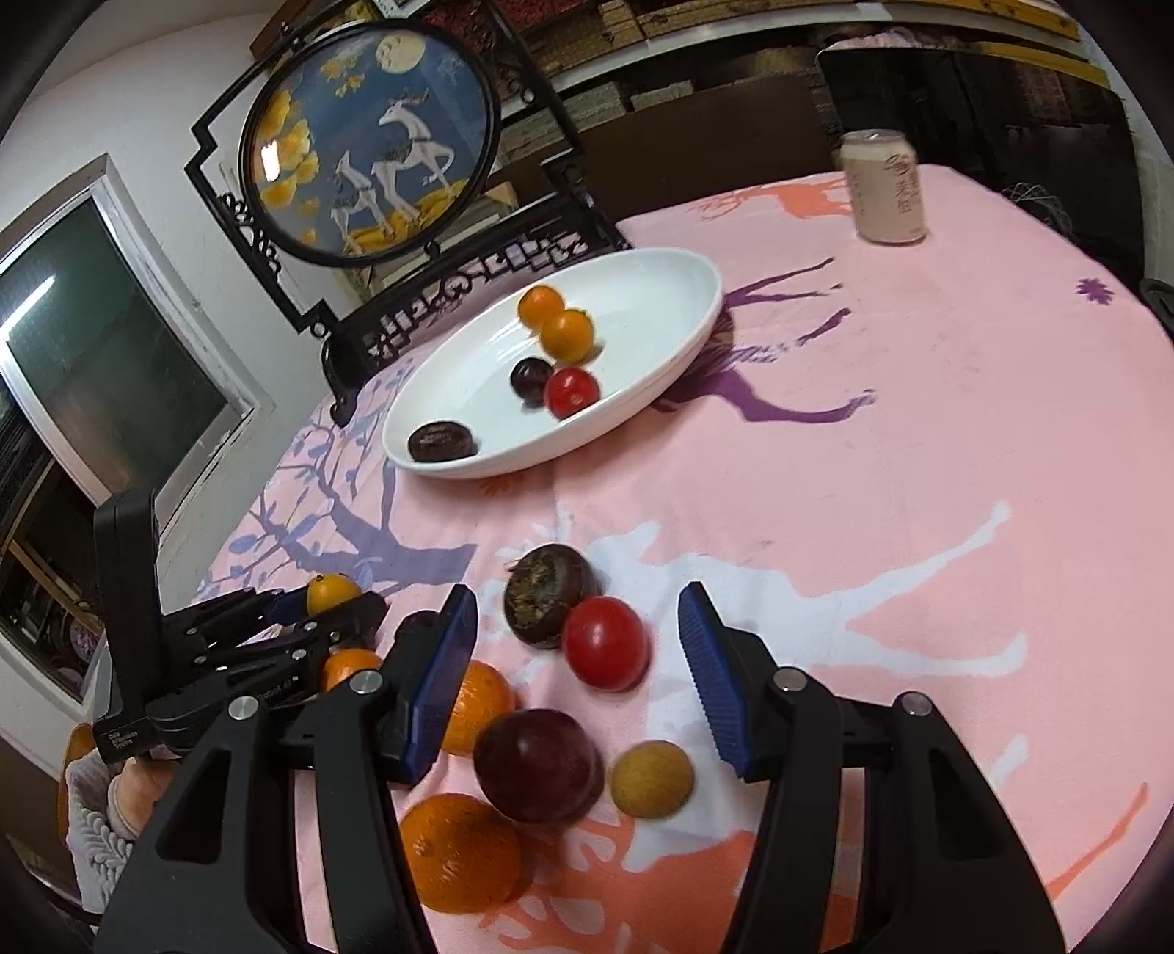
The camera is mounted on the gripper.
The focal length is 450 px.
[request] How much distance separates the camera from the red tomato located at (605, 643)? A rough figure will do.
[reply] 5 in
[request] Does the red tomato located at (605, 643) fit in 0.5 in of space side to side?
[reply] No
[request] Based on this photo, what's the distance between the red tomato located at (605, 643) and the can located at (878, 160)? A rough figure will do.
[reply] 14 in
[request] How do the tan round fruit located at (654, 773) and the can located at (878, 160) compare, which is closer to the camera?
[reply] The tan round fruit
